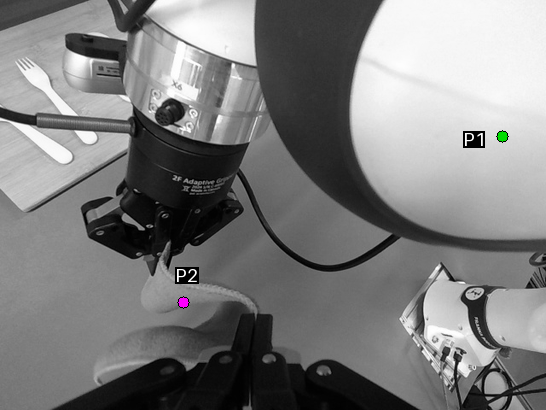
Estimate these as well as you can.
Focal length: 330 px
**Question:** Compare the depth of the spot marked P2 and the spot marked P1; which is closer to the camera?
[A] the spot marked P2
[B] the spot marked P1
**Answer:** [B] the spot marked P1

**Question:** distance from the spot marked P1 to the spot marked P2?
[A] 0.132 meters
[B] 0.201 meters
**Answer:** [B] 0.201 meters

